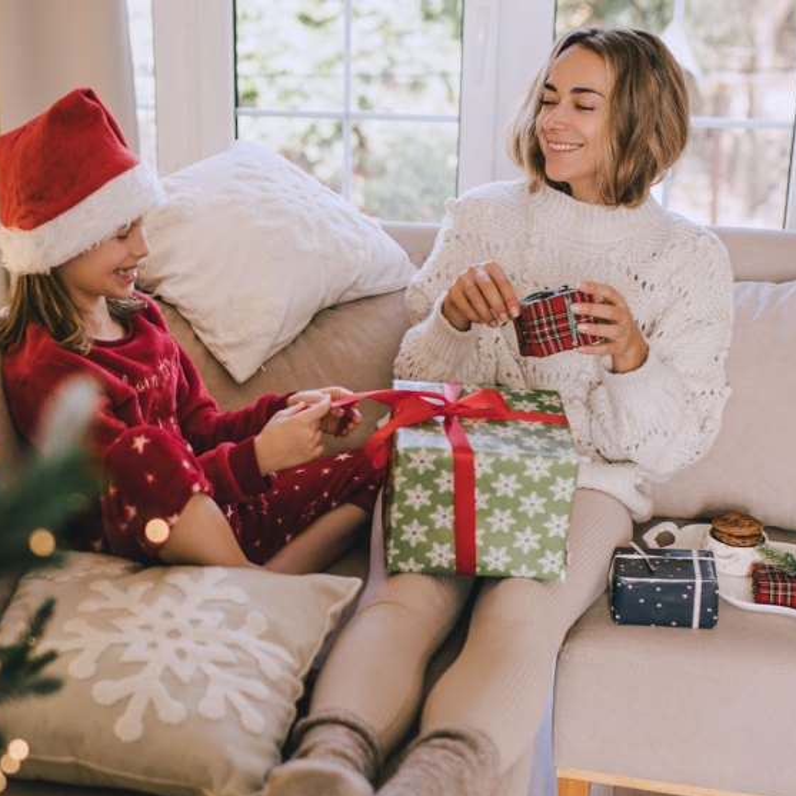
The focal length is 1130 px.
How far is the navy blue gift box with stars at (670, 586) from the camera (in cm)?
169.3
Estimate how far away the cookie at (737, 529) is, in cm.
185.9
